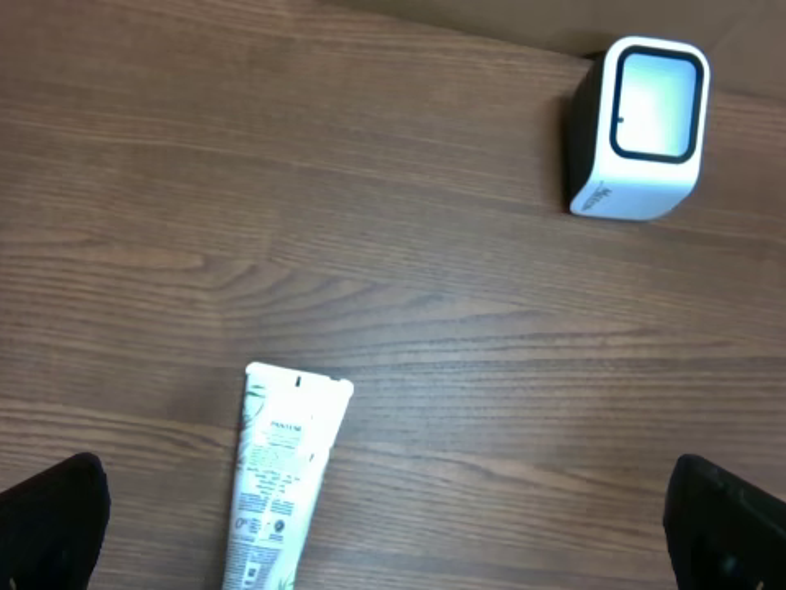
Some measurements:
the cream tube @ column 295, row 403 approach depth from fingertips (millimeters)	228
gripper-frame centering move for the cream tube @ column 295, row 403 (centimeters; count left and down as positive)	(5.9, 15.7)
